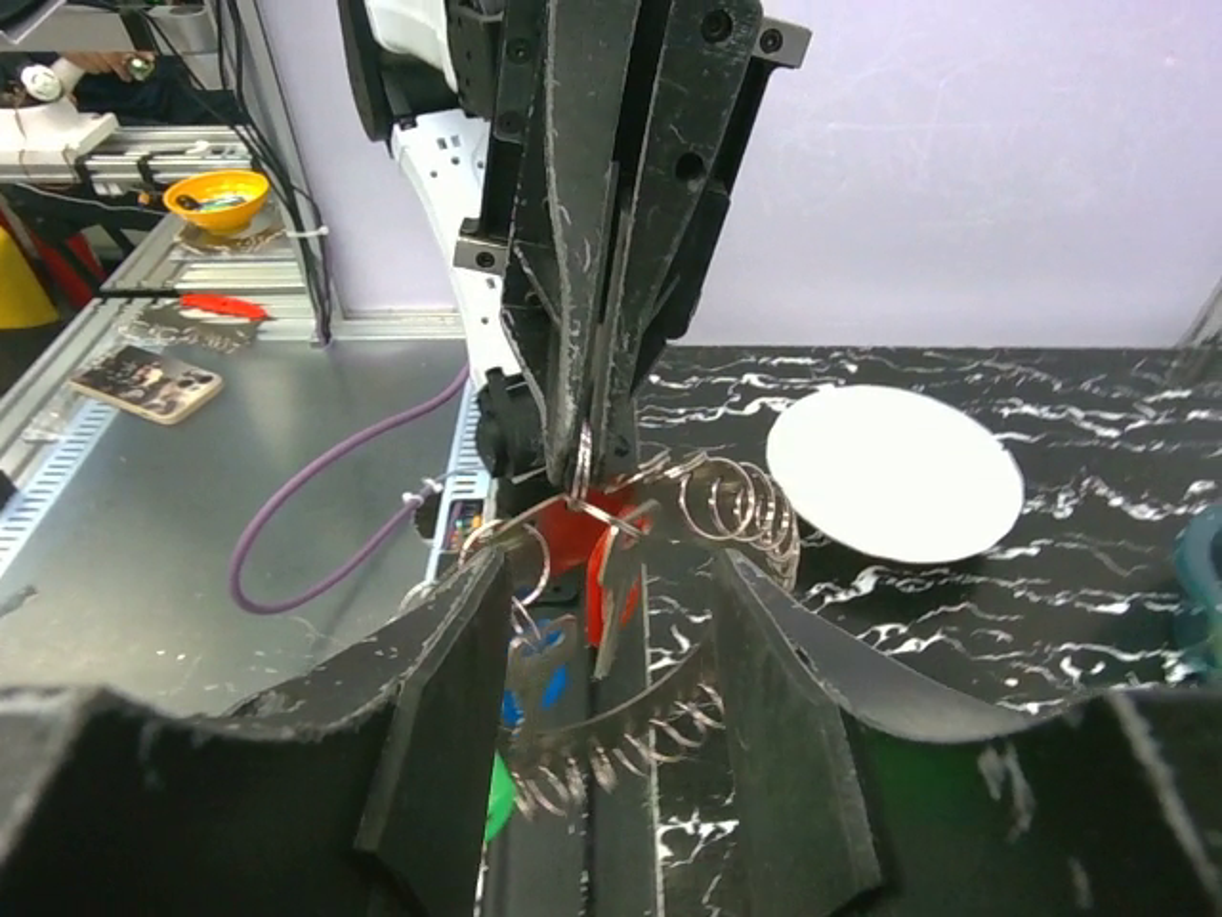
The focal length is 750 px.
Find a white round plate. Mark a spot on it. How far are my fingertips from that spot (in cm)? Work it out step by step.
Where the fingertips would meet: at (609, 564), depth ≈ 14.9 cm
White round plate: at (888, 469), depth ≈ 66.1 cm
Forward = object depth - fingertip depth = 66.1 - 14.9 = 51.2 cm
Right of the fingertips ≈ 24.1 cm
Down from the fingertips ≈ -1.7 cm
Total distance = √(forward² + right² + down²) = √(51.2² + 24.1² + (-1.7)²) = 56.6 cm
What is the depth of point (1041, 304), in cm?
85.2
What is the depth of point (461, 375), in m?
0.762
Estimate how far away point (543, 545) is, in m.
0.186
